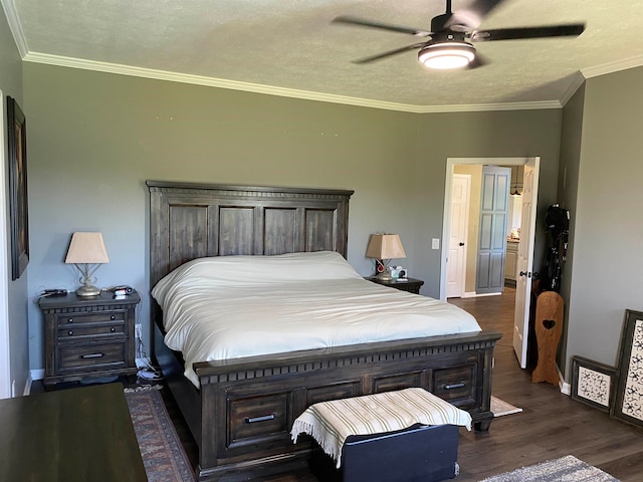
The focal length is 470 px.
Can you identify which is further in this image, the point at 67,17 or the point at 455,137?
the point at 455,137

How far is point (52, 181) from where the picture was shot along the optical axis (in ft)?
12.7

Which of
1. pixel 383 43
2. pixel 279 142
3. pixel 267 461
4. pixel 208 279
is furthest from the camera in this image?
pixel 279 142

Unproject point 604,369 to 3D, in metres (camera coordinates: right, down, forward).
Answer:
(2.14, 0.97, 3.58)

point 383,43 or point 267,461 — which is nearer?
point 267,461

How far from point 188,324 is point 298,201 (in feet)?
6.85

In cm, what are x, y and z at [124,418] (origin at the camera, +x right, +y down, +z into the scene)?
(-58, 52, 138)

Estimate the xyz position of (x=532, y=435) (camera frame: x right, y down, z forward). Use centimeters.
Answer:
(142, 131, 319)

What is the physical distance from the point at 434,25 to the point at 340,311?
5.74ft

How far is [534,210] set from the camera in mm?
4434

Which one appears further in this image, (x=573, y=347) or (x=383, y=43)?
(x=573, y=347)

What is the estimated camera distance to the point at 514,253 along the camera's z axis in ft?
30.8

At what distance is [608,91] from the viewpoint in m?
3.64

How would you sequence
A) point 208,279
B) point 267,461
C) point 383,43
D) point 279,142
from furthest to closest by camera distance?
point 279,142
point 208,279
point 383,43
point 267,461

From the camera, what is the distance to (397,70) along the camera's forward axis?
393 cm

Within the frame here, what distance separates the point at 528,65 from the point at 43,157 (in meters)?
3.93

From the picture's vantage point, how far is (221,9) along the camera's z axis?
275 centimetres

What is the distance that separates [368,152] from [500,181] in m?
4.39

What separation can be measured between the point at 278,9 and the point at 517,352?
12.9 ft

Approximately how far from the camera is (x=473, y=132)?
16.7 feet

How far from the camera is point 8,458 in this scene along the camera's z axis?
115 centimetres

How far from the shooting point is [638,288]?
344 centimetres

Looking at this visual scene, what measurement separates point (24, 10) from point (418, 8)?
235 centimetres
